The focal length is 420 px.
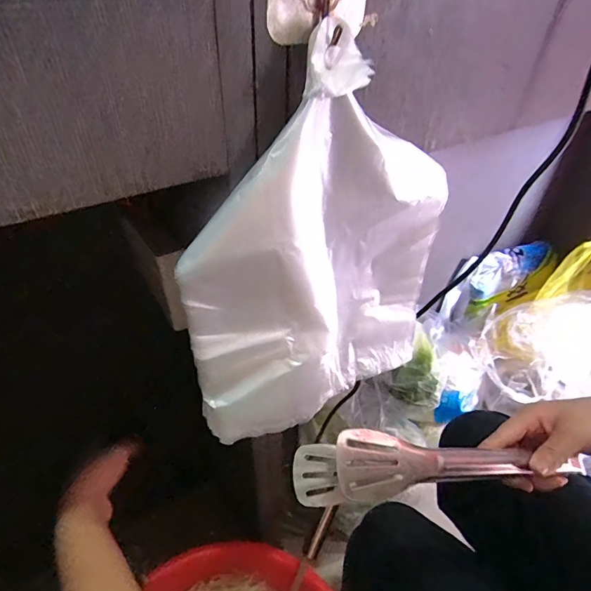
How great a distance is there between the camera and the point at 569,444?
1.150ft

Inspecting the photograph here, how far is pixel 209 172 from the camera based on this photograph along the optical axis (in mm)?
223

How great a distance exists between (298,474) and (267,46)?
0.28 m

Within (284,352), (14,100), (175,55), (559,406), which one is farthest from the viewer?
(559,406)

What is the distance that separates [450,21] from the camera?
0.26 m

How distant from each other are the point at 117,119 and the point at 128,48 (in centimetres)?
2.9

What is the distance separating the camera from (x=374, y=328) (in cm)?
35.0

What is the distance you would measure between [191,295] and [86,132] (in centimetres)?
10.5

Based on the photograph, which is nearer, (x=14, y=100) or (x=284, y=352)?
(x=14, y=100)

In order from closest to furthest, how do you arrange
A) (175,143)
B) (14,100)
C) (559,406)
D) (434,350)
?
(14,100) → (175,143) → (559,406) → (434,350)

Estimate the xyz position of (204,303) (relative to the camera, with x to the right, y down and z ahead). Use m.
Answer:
(-0.057, 0.005, 0.260)

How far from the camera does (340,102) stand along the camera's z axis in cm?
22.9

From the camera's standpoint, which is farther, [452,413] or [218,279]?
[452,413]

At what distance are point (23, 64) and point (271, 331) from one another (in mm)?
187

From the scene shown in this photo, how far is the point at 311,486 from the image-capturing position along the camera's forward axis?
31.4 cm

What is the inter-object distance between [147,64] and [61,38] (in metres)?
0.03

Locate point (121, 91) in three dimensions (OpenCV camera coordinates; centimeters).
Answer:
(-7.4, -8.7, 18.0)

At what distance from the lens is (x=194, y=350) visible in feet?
0.91

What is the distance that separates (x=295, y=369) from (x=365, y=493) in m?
0.09

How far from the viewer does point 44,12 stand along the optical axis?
15.3 centimetres

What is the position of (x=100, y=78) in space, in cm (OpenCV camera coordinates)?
(-8.0, -8.9, 17.3)

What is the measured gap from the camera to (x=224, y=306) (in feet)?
0.87

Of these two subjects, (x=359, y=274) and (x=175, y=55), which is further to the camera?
(x=359, y=274)
